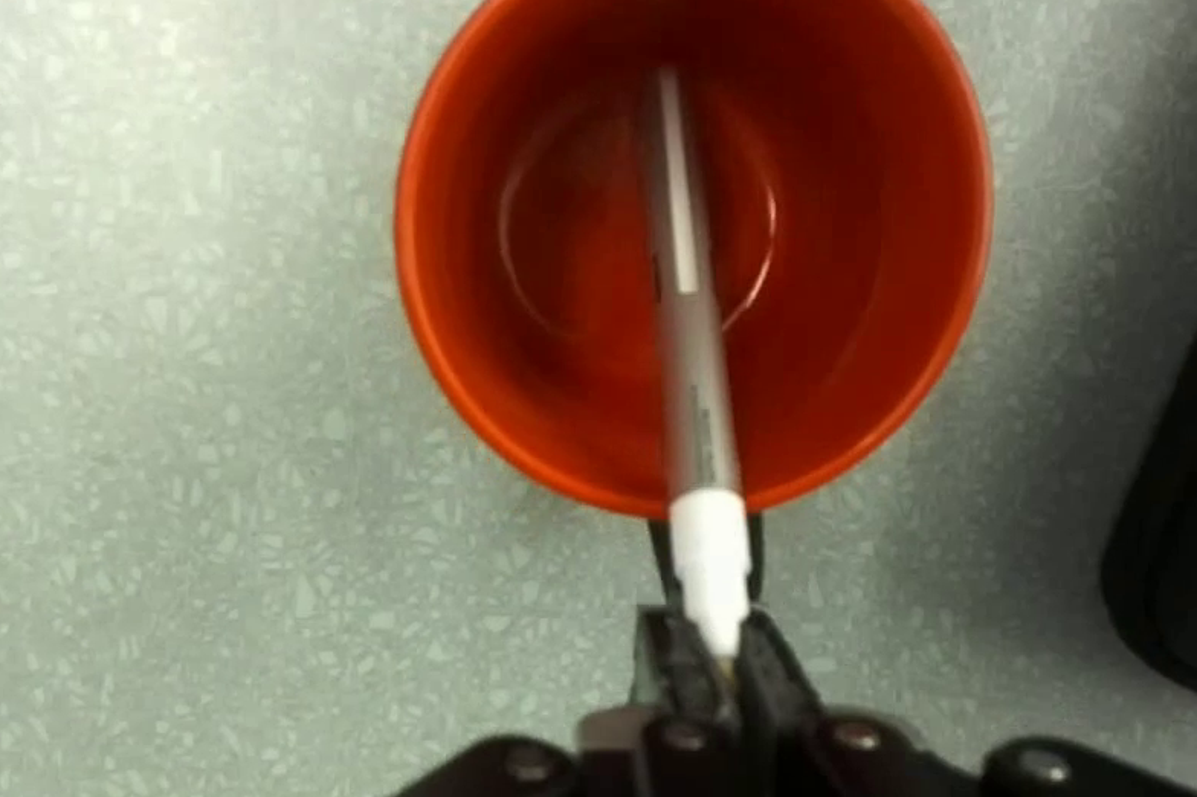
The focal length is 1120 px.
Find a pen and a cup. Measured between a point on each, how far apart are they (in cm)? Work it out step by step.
Pen: pixel (704, 472), depth ≈ 17.6 cm
Cup: pixel (838, 125), depth ≈ 19.1 cm
Gap in the image plane ≈ 6.5 cm
Depth gap = 19.1 − 17.6 = 1.5 cm
Distance = √(gap in the image plane² + depth gap²) = √(6.5² + 1.5²) = 6.7 cm
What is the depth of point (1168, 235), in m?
0.249
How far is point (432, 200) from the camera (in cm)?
17.5
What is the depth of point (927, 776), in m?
0.121
